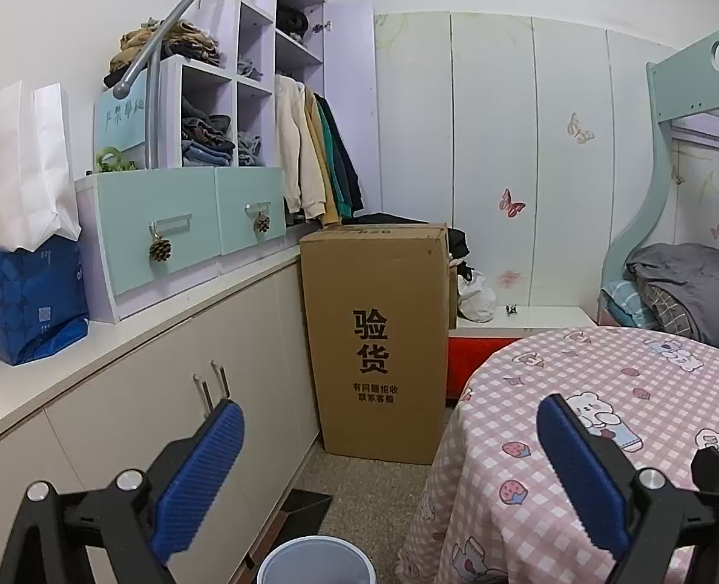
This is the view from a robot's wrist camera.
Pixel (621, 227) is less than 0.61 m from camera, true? Nope
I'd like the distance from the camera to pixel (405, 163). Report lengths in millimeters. About 1676 mm from the camera.
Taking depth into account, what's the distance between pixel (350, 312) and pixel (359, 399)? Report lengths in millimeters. Close to 321 mm.
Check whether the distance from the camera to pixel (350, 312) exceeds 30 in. Yep
